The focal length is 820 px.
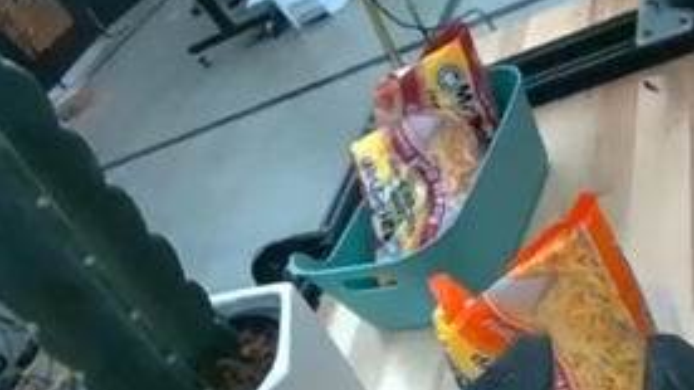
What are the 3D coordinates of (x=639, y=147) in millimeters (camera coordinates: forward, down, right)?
(579, -36, 217)

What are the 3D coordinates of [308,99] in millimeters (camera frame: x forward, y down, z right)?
(3726, -418, -151)

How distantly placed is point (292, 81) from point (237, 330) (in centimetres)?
360.2

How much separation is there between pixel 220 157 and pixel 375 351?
128.46 inches

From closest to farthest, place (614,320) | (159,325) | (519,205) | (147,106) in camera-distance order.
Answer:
(614,320) < (159,325) < (519,205) < (147,106)

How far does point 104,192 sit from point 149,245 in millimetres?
32

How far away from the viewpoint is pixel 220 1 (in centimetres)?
513.1

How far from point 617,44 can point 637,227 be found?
23.9cm

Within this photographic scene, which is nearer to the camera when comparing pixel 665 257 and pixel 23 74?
pixel 23 74

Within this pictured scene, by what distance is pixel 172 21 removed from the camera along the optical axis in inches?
237.12

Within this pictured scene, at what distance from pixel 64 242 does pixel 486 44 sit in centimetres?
59.3

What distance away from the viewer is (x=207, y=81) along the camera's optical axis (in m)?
4.755

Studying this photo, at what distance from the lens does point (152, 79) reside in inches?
215.76

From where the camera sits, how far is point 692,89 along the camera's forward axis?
0.590m

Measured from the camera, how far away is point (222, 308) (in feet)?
1.536

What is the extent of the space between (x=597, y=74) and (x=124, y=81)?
17.574 ft

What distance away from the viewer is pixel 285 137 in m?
3.536

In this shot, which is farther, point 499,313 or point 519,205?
point 519,205

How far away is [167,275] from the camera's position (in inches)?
15.78

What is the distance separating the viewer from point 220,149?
3.874 meters

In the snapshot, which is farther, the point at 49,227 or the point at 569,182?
the point at 569,182

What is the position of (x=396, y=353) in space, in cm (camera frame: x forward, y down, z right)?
(57.4, 11.1, 3.6)

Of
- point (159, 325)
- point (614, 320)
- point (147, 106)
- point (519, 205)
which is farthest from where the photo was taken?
point (147, 106)
